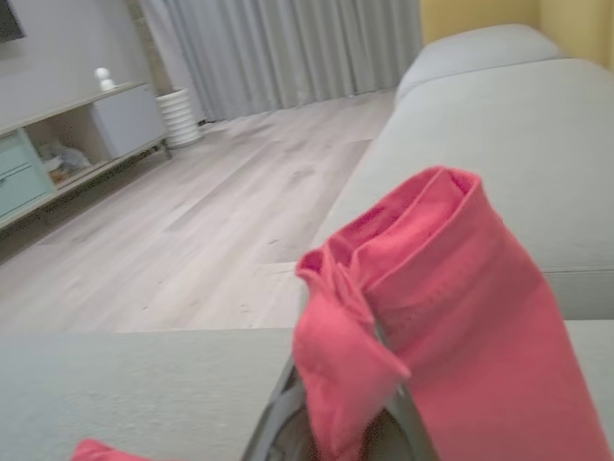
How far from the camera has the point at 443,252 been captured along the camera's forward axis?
105 mm

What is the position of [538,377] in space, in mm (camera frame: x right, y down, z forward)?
(60, 38, 102)

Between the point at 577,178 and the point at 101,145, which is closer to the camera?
the point at 577,178

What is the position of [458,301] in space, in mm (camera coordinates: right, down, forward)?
(37, 17, 102)

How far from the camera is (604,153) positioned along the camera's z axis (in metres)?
0.556

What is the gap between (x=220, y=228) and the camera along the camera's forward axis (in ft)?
5.513

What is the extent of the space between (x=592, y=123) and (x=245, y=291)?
89.1 centimetres

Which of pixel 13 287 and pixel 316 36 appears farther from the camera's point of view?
pixel 316 36

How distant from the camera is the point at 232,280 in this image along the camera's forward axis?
1282mm

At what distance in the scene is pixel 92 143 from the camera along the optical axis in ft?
8.541

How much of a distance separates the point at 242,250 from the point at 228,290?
0.772 ft

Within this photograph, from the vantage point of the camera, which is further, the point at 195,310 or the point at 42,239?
the point at 42,239

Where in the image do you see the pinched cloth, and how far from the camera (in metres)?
(466, 317), 0.101 metres

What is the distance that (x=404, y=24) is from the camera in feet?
10.628

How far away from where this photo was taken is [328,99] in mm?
3618

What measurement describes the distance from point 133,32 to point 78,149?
1.140 meters

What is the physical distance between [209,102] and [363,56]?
1393 mm

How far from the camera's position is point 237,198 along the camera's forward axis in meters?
1.960
